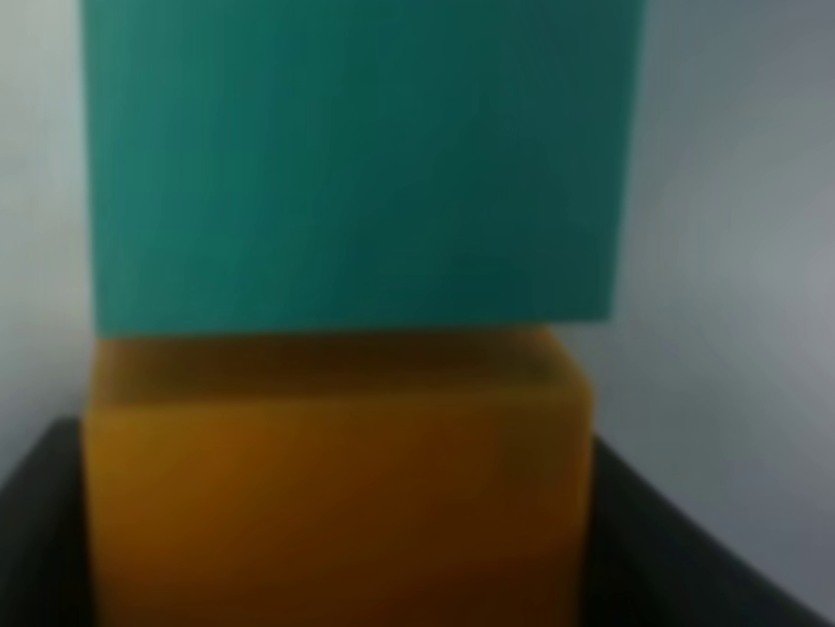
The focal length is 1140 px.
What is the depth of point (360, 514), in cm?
9.8
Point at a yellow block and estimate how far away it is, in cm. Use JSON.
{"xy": [384, 488], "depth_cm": 9.7}
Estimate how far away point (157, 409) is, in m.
0.093
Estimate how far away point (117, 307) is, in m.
0.090
